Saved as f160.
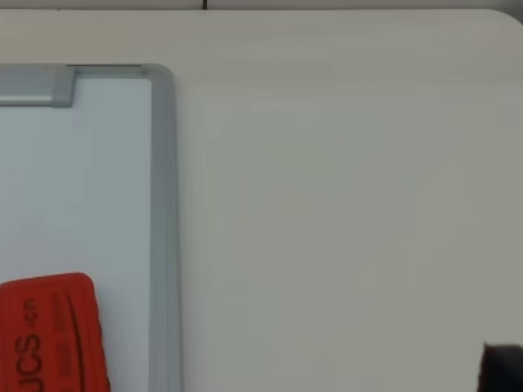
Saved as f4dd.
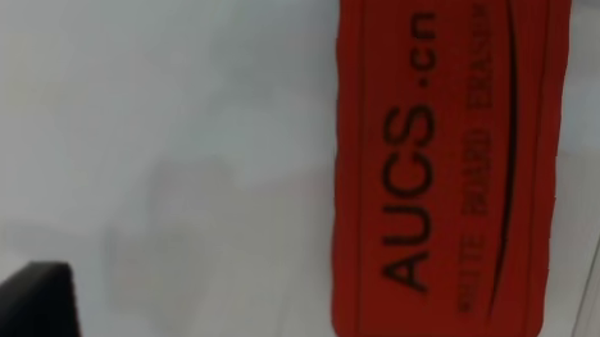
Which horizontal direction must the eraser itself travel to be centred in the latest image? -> Left.
